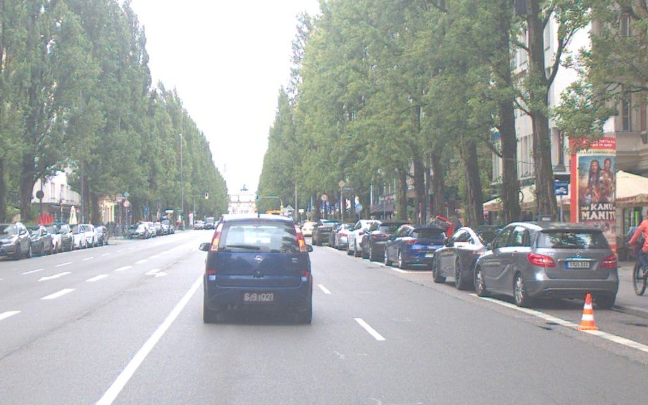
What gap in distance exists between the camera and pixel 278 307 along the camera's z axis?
15198 millimetres

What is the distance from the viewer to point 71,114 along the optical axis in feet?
248

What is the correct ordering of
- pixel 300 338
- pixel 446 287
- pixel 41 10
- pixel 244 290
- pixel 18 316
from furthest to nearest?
pixel 41 10, pixel 446 287, pixel 18 316, pixel 244 290, pixel 300 338

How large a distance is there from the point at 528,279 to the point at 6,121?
153 ft

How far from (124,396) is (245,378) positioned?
1.53 meters

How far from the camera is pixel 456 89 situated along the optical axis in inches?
1475

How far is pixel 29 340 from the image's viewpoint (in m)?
13.4

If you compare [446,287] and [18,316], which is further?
[446,287]

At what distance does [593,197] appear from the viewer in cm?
3283

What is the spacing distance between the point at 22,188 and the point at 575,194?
1979 inches

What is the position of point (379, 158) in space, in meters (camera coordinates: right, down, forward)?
(3.05, -2.30, 58.11)

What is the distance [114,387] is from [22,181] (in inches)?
2655

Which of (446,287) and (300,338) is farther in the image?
(446,287)

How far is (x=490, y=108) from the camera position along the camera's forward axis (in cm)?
3588

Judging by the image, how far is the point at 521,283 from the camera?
64.6 feet

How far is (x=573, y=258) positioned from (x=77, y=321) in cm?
886

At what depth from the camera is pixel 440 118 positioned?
42171 mm

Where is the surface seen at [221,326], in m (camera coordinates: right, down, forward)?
(-1.51, 1.75, 15.30)

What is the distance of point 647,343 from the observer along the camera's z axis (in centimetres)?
1383

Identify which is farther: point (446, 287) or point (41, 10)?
point (41, 10)

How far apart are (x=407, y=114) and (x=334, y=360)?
46.2 m

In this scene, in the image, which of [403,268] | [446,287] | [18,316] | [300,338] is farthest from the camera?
[403,268]

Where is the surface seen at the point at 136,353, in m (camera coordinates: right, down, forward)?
(-2.19, 1.68, 12.08)
